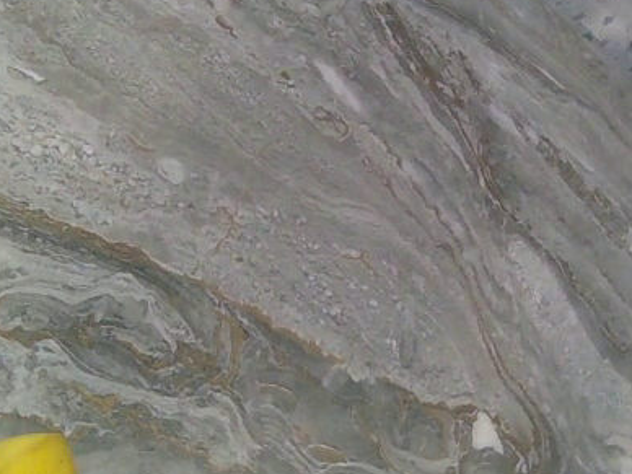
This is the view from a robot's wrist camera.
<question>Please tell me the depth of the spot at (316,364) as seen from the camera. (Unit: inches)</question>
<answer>approximately 9.5 in</answer>
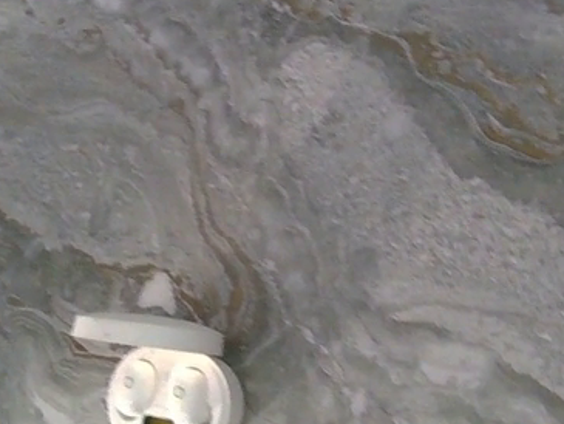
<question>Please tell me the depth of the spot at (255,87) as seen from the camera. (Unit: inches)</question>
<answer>approximately 10.8 in</answer>
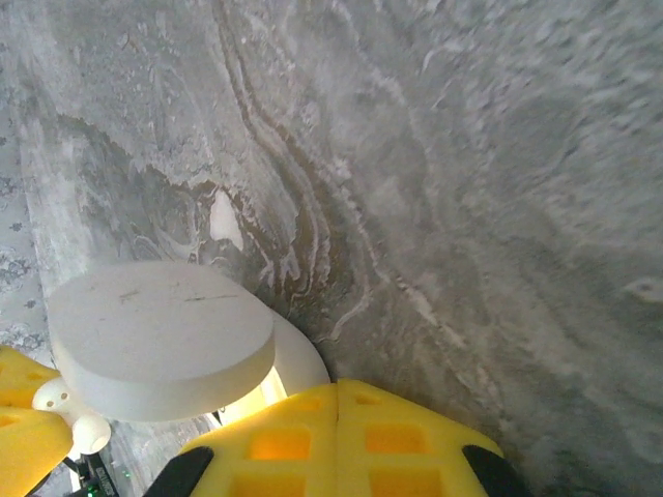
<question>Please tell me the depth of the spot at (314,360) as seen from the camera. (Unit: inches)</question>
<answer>approximately 3.9 in</answer>
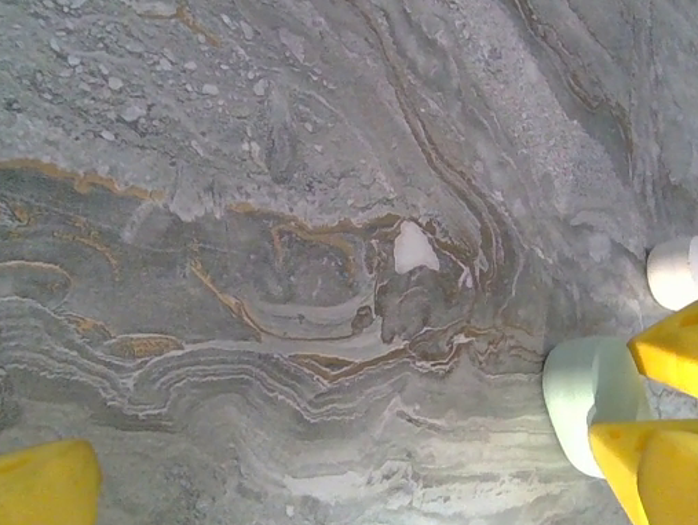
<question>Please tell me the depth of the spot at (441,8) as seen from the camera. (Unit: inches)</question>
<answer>approximately 8.5 in</answer>
